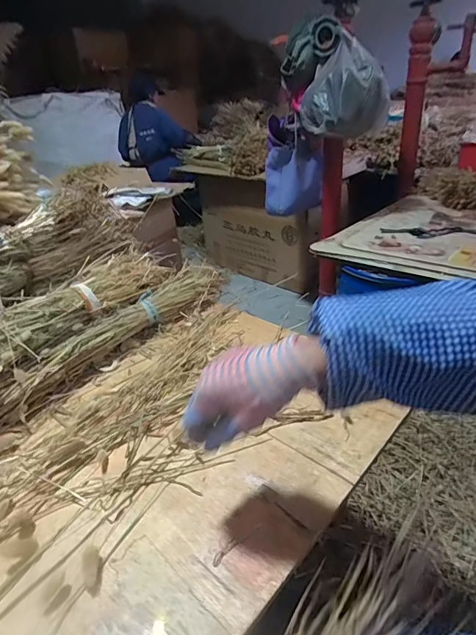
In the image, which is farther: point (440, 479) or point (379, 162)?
point (379, 162)

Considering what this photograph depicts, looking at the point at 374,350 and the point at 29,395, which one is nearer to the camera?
the point at 374,350

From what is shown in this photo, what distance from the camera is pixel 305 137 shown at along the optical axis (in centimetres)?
160.0

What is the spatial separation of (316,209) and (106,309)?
128.4 centimetres

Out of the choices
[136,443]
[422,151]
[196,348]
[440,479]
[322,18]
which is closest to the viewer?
[136,443]

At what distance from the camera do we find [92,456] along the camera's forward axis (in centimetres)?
54.1

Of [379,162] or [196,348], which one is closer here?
[196,348]

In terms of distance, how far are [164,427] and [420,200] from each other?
1.601m

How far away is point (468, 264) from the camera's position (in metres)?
1.093

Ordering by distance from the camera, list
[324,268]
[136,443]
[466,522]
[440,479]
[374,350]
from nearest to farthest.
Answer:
[374,350], [136,443], [466,522], [440,479], [324,268]

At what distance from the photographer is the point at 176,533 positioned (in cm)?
45.0

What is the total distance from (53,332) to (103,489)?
28.7cm

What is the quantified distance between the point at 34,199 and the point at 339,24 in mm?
1084

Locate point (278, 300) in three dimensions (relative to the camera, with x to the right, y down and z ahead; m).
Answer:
(0.201, -0.083, 2.057)

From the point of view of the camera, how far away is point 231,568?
41.3 centimetres

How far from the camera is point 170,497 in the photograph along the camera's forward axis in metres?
0.488

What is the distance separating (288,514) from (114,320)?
1.494ft

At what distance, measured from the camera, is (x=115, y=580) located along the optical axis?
1.340ft

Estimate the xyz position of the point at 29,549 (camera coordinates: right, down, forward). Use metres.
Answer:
(-0.218, 0.242, 0.428)

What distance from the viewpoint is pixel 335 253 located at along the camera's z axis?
48.84 inches

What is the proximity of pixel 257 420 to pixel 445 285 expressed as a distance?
21.6 cm

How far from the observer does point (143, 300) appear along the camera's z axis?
2.657ft

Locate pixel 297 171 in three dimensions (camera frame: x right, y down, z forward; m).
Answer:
(0.240, -0.585, 1.645)
